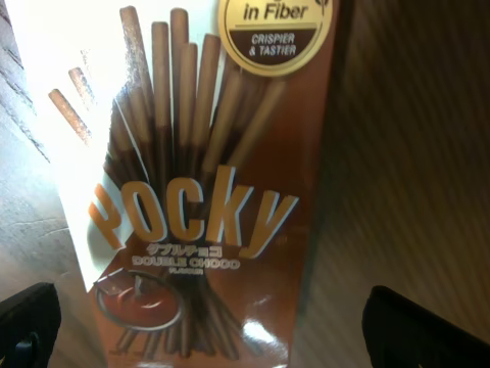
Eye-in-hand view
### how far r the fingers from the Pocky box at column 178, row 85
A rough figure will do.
6 centimeters

